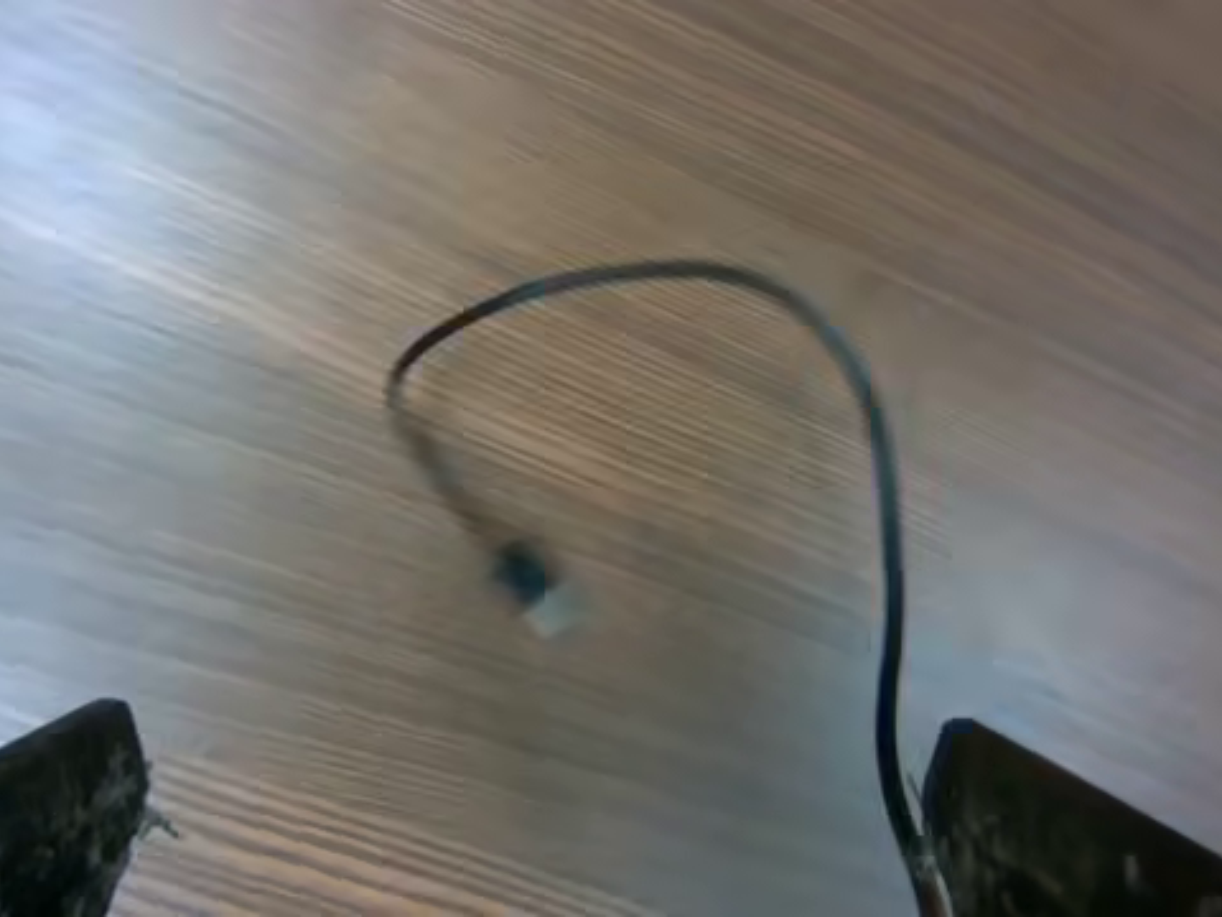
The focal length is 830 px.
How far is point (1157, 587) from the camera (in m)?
0.294
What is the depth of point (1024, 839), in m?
0.077
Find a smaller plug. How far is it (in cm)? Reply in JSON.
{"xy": [525, 569], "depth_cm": 25.4}
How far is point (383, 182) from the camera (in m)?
0.233
